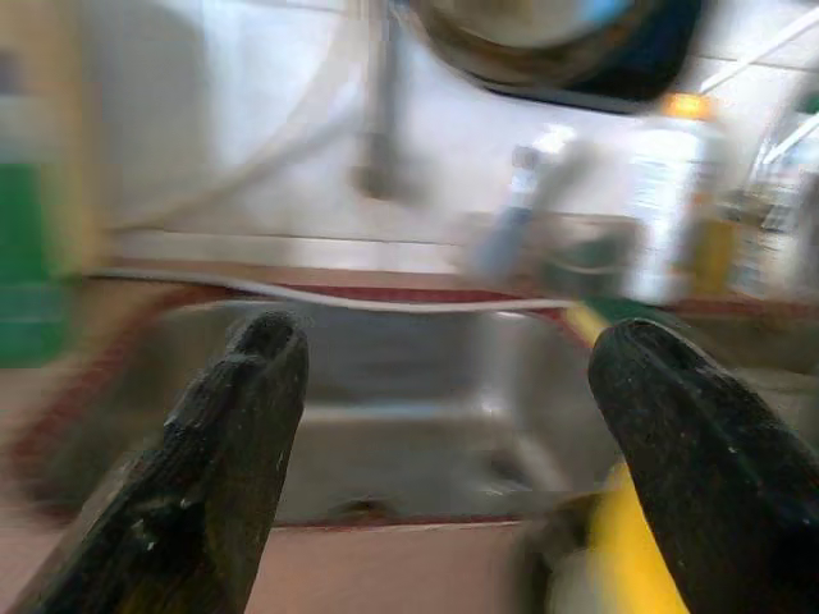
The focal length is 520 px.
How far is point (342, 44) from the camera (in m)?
0.538
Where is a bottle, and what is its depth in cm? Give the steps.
Position in the image: (678, 160)
Edge pixels: (633, 191), (707, 206)
Size in pixels = sqrt((707 - 633)^2 + (206 - 191)^2) = 76 px
Real size ≈ 8.6 cm
Depth = focal length * real size / size in pixels = 520 * 8.6 / 76 = 58.8 cm
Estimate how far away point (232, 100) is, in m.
0.542
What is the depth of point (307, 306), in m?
0.540
